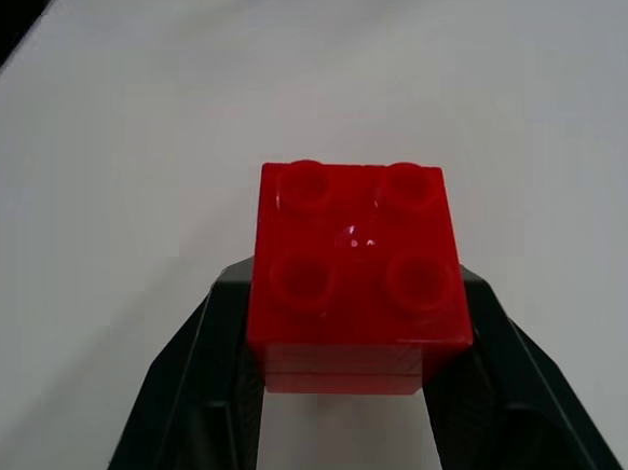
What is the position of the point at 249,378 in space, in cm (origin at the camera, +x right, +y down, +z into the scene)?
(-1.0, 2.2, 6.5)

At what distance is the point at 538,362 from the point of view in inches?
2.39

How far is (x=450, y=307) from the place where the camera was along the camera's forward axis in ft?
0.211

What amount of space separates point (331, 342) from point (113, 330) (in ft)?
0.286

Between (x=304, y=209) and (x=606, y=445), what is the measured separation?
5.3cm

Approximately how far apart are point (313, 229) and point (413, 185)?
0.061ft

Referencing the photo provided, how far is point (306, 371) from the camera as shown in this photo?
7.2cm

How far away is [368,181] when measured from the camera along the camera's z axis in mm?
73

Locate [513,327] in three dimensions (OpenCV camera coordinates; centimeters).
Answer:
(3.1, 1.4, 6.6)

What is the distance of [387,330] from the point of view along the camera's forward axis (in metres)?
0.062

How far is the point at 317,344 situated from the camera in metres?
0.061

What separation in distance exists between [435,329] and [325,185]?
0.093ft

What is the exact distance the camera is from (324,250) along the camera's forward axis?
0.067m

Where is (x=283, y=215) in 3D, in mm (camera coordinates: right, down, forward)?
(-5, -3, 70)

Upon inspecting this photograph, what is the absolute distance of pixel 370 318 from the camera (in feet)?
0.205

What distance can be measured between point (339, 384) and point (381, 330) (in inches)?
0.86

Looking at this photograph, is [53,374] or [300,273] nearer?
[300,273]

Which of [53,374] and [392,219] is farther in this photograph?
[53,374]

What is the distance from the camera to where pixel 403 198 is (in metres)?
0.070
